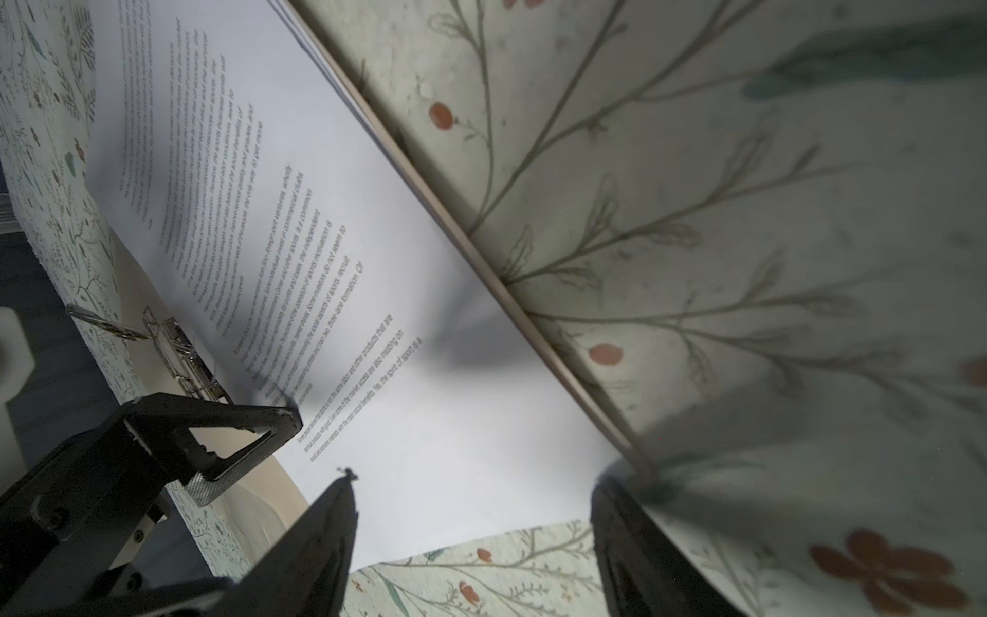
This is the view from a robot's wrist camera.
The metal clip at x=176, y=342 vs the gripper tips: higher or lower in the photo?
The metal clip at x=176, y=342 is higher in the photo.
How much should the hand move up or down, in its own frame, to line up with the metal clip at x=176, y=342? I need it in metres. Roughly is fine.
Shift 0.06 metres down.
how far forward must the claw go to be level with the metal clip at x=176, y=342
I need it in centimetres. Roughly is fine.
About 16 centimetres.
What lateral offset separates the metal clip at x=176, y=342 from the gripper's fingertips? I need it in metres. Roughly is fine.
Best guess: 0.23 metres left.
